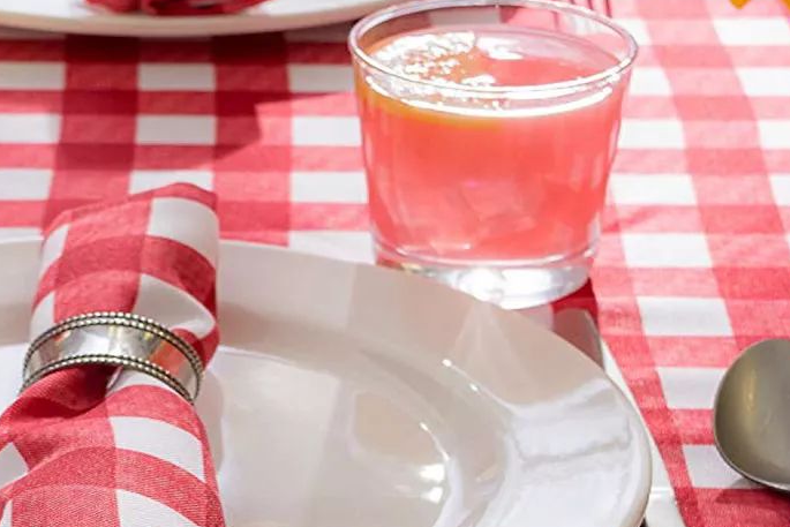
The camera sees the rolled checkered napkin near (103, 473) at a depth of 26.7 inches.
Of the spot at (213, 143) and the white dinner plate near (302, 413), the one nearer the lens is the white dinner plate near (302, 413).
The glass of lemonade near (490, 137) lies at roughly 31.5 inches from the camera.
